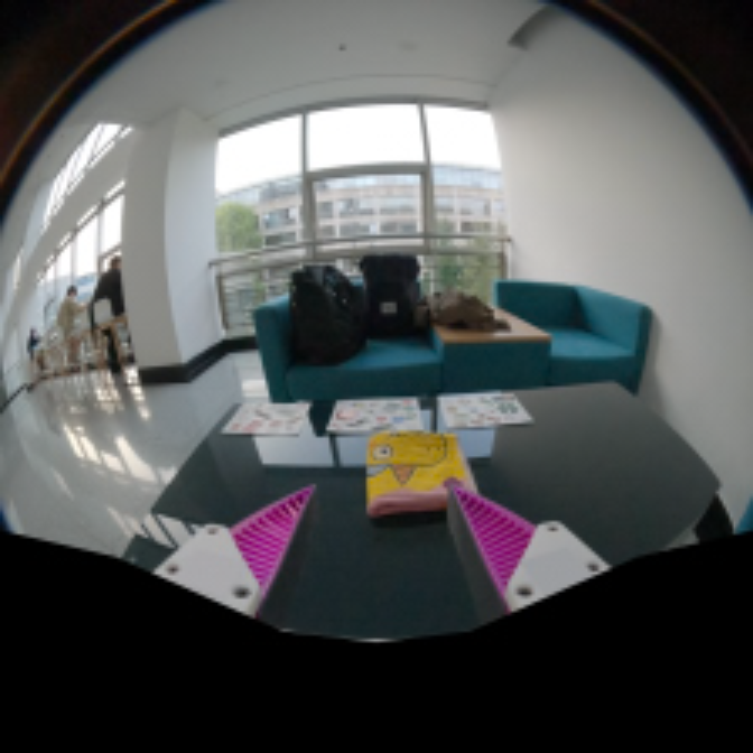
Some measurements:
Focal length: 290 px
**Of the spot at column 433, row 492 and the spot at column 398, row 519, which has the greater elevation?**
the spot at column 433, row 492

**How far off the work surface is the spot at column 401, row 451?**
3.1 centimeters

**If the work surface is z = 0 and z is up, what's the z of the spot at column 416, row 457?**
2.8 centimeters

